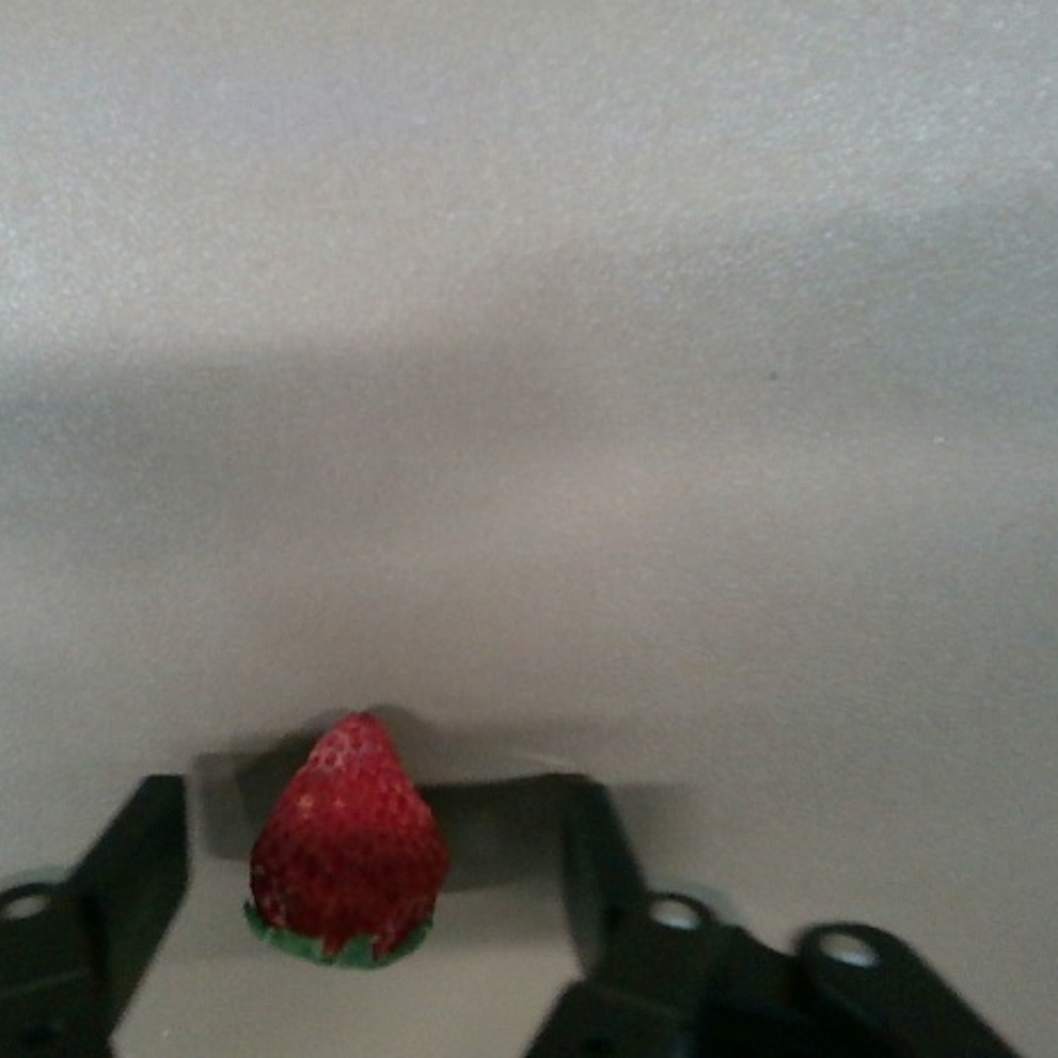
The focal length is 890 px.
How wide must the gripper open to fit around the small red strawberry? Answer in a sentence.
I'd estimate 0.028 m.
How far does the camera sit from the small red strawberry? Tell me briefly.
Somewhere near 0.132 m.
